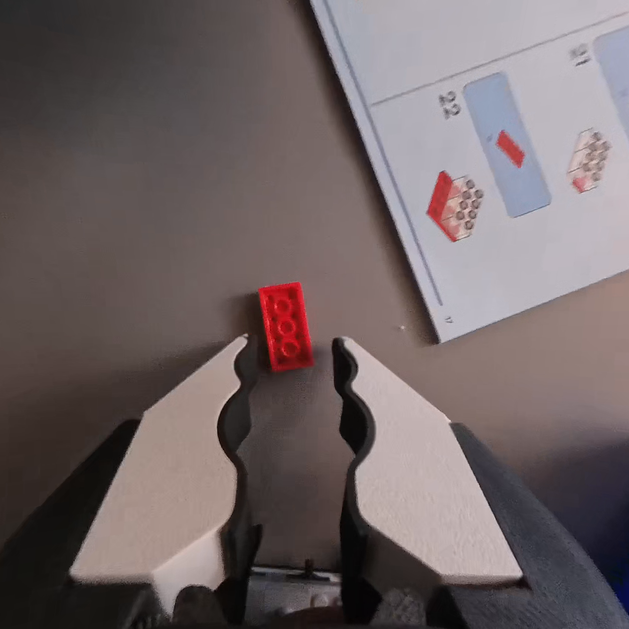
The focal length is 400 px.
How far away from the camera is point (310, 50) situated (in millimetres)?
176

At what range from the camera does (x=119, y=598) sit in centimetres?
5.2

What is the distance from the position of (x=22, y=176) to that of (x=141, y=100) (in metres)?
0.053

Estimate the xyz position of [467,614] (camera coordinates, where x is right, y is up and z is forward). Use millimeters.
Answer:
(22, -44, 53)

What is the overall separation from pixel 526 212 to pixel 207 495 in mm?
163

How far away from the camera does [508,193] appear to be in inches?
6.85

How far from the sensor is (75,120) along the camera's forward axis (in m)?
0.163

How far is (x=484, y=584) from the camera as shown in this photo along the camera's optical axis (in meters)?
0.058

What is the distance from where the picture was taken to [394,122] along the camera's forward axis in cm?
17.4

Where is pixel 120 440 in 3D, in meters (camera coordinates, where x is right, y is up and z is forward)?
(-0.043, -0.028, 0.083)

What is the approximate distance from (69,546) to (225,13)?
0.189 metres

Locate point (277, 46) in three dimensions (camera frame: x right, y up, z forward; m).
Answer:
(-0.015, 0.099, 0.175)

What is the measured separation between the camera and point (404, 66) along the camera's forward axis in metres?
0.177

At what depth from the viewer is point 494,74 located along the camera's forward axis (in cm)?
18.1

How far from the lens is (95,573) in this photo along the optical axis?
2.20 inches
